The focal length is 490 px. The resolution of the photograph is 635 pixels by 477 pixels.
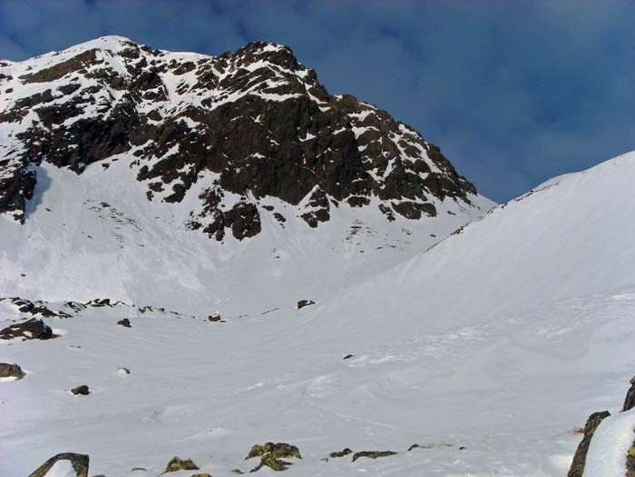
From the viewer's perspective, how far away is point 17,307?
3303cm

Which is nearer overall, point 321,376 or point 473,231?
point 321,376

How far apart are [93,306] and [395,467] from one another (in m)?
37.0

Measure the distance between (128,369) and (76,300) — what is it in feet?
129

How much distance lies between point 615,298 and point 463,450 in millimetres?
11100

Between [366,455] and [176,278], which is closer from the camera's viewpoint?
[366,455]

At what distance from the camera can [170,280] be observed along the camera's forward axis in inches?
2574

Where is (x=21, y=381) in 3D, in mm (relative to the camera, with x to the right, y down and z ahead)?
(-11791, 5670, 19312)

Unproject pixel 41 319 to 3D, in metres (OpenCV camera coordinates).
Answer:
(-15.85, 4.63, 27.84)

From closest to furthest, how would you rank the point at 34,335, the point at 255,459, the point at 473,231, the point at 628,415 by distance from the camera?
the point at 628,415
the point at 255,459
the point at 34,335
the point at 473,231

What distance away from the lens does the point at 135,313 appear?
128 feet

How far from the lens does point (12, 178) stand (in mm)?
75188

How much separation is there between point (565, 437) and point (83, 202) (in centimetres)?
8335

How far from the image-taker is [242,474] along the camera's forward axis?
8.44 m

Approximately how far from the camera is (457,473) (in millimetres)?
6824

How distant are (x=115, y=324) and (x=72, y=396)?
14680 mm

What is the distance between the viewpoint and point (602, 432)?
5637mm

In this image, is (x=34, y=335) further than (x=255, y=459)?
Yes

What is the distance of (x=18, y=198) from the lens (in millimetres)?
72500

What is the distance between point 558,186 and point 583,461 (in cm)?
2898

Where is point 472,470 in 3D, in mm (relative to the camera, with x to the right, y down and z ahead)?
(2187, 3271, 6859)

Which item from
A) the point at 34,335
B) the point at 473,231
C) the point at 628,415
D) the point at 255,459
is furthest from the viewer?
the point at 473,231

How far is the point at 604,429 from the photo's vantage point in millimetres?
5695
